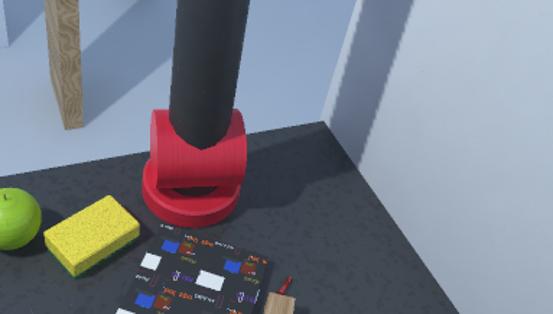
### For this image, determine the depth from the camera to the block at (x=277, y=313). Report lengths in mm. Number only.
752

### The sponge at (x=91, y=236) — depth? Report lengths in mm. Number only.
779

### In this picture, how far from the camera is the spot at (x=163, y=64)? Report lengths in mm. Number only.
2232

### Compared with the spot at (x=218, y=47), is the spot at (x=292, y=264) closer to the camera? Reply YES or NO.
NO.

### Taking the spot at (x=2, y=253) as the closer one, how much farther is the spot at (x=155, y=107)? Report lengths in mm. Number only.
1280

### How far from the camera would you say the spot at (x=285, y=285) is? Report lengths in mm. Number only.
813

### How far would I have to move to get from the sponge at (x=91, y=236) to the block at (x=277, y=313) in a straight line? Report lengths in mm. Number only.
258

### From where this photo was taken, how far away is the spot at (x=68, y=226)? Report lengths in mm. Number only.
783

